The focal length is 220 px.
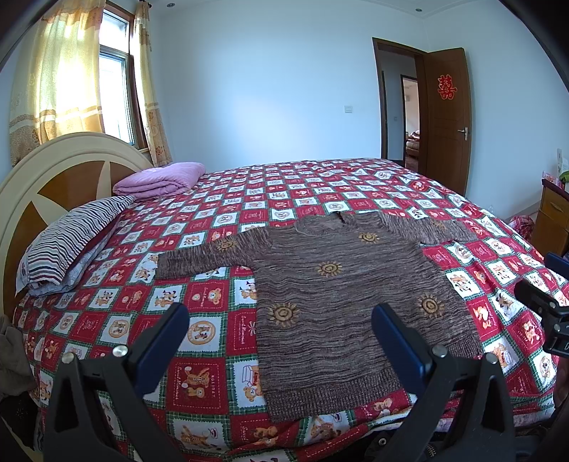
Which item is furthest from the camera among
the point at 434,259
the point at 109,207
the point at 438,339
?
the point at 109,207

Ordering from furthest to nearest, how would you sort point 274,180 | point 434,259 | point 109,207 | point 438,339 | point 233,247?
point 274,180 → point 109,207 → point 233,247 → point 434,259 → point 438,339

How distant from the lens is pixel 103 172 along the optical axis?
0.957m

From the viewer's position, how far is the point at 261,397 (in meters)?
0.231

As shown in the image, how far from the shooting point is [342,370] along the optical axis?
0.250m

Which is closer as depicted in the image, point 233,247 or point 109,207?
point 233,247

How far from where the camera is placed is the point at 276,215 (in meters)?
0.727

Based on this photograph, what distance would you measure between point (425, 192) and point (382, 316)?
966mm

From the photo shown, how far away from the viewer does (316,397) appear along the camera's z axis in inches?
8.77

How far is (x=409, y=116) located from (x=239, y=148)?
144.45 inches

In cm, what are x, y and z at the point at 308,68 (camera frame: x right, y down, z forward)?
(27.0, -175.9, 186.9)

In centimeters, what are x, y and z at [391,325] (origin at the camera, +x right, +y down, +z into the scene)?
(4.8, 4.1, 8.2)

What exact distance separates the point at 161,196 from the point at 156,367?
48.68 inches

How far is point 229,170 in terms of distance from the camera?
152.8cm

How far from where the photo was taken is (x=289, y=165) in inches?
57.87

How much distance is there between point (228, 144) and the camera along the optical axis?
2.128 metres

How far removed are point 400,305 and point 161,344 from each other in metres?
0.375

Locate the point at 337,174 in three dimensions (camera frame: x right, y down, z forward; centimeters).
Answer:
(29.0, -31.5, 115.1)

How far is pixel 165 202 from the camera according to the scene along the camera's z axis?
101.0 cm

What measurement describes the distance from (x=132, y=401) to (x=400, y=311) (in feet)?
1.241

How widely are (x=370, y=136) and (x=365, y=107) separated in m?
0.363

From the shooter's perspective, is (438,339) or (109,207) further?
(109,207)
